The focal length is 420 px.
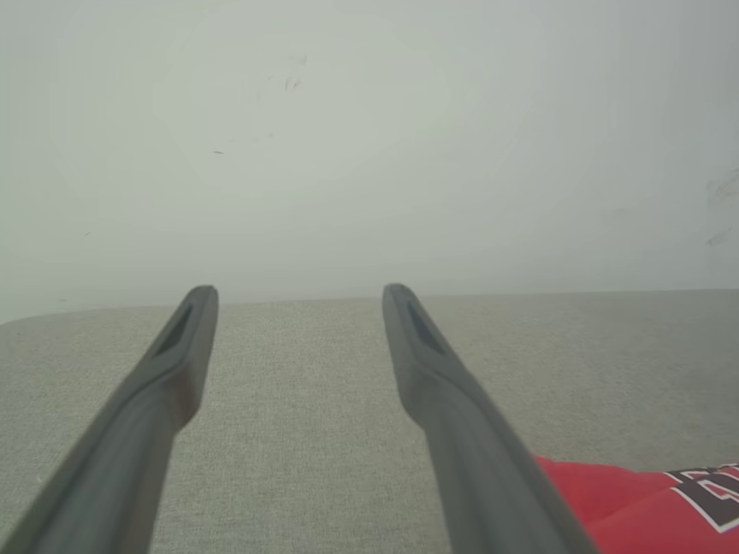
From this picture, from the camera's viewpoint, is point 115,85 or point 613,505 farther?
point 115,85

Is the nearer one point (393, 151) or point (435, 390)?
point (435, 390)

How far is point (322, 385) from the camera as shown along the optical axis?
1.156ft

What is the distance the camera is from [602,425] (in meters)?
0.334

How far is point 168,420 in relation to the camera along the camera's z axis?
73 millimetres

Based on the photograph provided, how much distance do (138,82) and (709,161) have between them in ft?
2.875

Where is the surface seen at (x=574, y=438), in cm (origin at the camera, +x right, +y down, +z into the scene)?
(14.6, 11.6, 32.0)

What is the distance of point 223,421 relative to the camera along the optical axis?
30.4cm

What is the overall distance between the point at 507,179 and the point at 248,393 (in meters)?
0.512

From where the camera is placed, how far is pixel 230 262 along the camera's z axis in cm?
63.2

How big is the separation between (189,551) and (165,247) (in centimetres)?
48.0

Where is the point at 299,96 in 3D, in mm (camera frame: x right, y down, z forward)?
(-94, -247, 560)

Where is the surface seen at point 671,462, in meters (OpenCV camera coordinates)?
(0.205, 0.127, 0.306)

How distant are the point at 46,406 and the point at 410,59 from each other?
0.571 metres

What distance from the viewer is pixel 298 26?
527mm

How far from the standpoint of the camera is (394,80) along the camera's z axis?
0.576 metres

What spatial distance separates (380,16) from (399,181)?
0.720 ft

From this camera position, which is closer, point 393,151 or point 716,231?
point 393,151

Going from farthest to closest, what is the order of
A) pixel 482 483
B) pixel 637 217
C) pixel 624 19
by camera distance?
1. pixel 637 217
2. pixel 624 19
3. pixel 482 483

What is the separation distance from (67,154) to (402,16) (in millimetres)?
491

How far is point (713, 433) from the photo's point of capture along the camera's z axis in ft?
1.100

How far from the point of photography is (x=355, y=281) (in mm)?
681

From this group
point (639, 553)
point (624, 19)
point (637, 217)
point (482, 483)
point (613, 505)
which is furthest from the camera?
point (637, 217)
